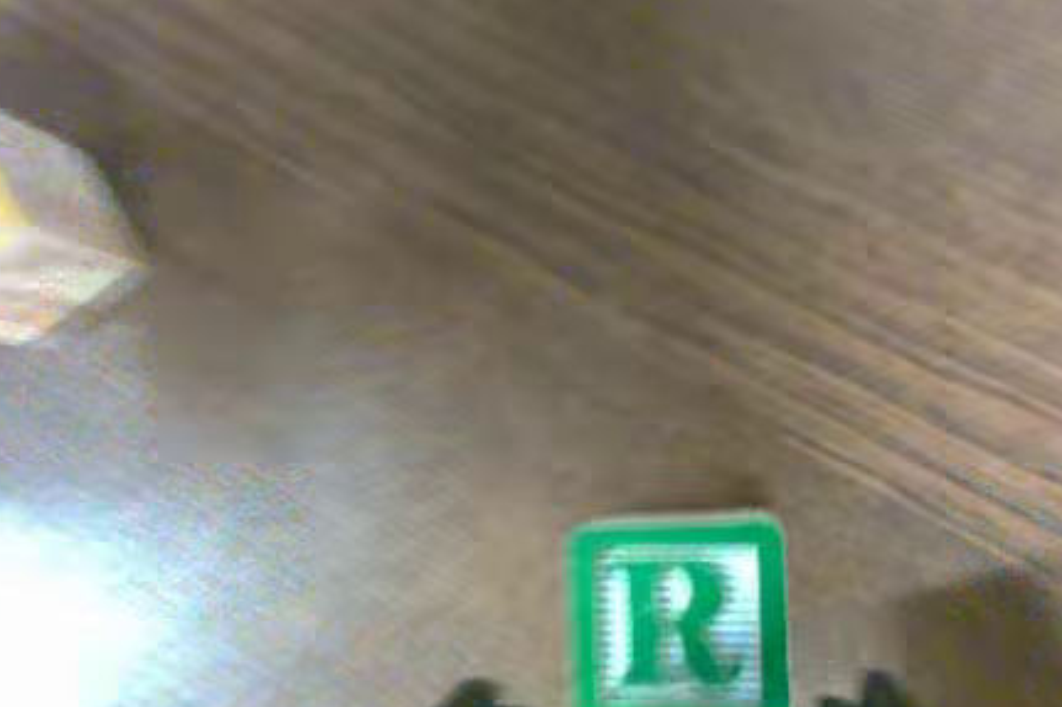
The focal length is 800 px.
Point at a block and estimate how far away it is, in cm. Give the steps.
Pixel: (676, 577)
Opposite edges: (572, 632), (784, 623)
Size in the image = √((784 − 572)² + (632 − 623)²) = 212 px
Real size ≈ 3.0 cm
Depth = focal length × real size / size in the image = 800 × 3.0 / 212 = 11.3 cm
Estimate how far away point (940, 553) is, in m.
0.136
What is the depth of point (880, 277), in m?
0.140
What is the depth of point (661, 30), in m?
0.147
